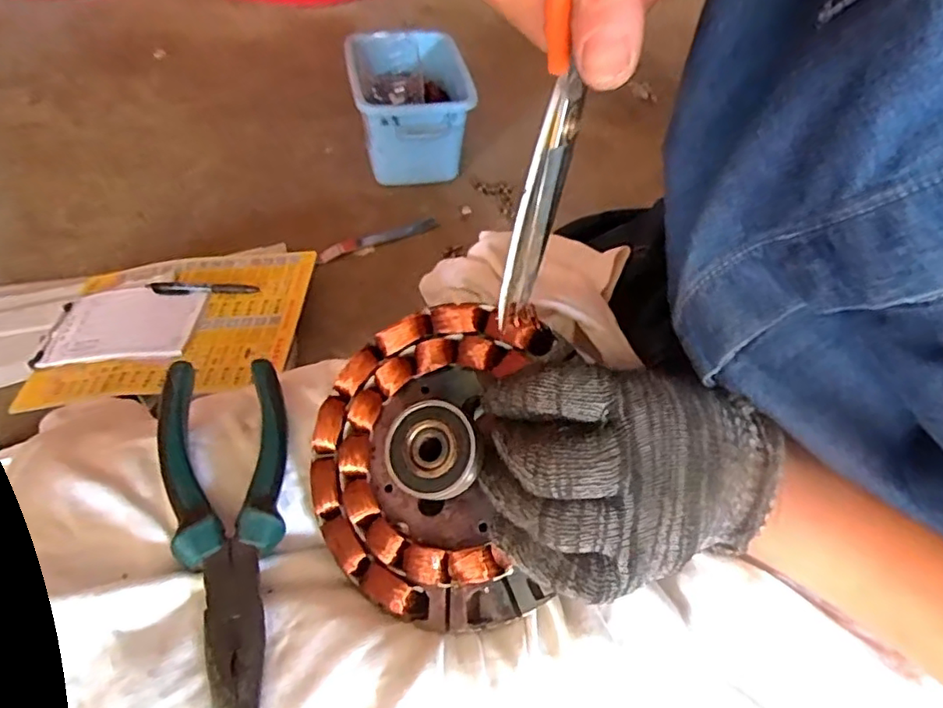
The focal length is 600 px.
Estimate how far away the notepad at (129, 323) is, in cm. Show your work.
Opposite edges: (30, 365), (206, 293)
Physical span ≈ 21.9 cm
Apparent span = sqrt((206 - 30)^2 + (365 - 293)^2) = 190 px
Distance from the camera = focal length * physical span / apparent span = 600 * 21.9 / 190 = 69.2 cm
